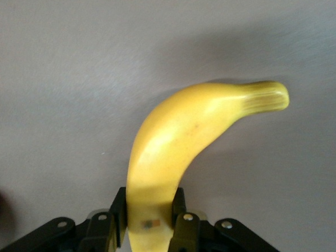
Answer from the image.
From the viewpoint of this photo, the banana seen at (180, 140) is 12.6 cm away.
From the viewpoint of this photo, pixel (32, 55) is 16.9 cm away.
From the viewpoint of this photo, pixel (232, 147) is 16.6 cm away.
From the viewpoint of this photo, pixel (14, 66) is 17.3 cm away.
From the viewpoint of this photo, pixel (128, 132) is 17.3 cm away.
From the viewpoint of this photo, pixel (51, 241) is 9.8 cm away.
